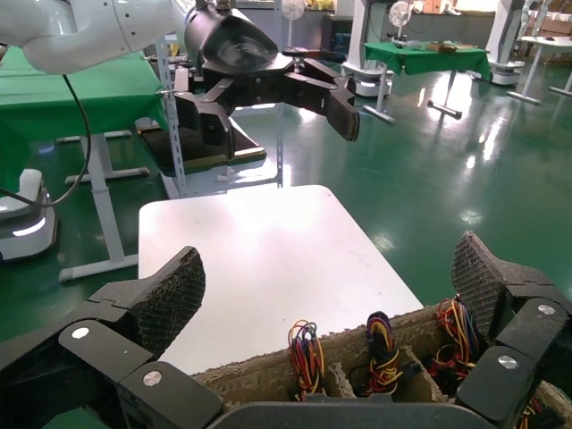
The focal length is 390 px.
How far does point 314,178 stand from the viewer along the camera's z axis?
2610mm

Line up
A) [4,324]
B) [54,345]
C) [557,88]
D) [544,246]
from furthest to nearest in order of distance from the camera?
[557,88] > [544,246] > [4,324] > [54,345]

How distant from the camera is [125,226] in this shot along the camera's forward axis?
2064mm

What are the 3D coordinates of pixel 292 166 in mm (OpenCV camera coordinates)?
(50, -336, 2750)

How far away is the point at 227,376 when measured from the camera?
371 mm

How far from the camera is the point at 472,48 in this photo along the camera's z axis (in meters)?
3.512

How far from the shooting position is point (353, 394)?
375 mm

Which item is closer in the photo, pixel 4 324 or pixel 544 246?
pixel 4 324

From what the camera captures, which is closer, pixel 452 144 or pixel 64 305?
pixel 64 305

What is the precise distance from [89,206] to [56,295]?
732mm

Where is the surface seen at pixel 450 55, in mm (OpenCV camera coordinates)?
(1416, -1369, 3309)

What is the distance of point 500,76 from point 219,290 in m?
5.083

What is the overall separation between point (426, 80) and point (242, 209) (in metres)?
4.357

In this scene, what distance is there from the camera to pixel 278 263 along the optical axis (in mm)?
914

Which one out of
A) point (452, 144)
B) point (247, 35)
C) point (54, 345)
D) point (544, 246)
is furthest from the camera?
point (452, 144)

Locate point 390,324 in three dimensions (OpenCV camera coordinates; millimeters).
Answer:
(108, 114, 397)

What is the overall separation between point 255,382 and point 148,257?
64.4 centimetres

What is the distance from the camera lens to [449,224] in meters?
2.184

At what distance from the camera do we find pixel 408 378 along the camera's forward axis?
0.407 m

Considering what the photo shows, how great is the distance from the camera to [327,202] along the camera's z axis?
113.2 centimetres

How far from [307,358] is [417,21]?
17.644 ft

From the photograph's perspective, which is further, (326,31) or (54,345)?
(326,31)

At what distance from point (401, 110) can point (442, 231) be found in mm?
2018
